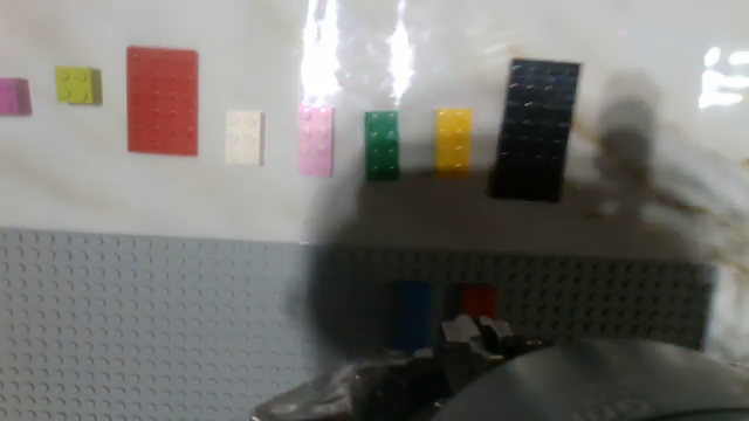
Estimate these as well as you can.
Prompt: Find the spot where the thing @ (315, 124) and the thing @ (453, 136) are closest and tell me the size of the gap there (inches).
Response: 2.2 inches

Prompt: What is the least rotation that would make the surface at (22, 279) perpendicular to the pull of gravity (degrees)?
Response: 1°

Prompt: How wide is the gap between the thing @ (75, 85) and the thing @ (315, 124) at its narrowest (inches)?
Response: 4.0 inches

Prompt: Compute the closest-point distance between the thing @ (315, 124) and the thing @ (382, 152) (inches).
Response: 0.7 inches

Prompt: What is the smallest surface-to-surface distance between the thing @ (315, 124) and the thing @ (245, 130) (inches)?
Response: 0.7 inches

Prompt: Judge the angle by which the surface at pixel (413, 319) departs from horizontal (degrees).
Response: 6°

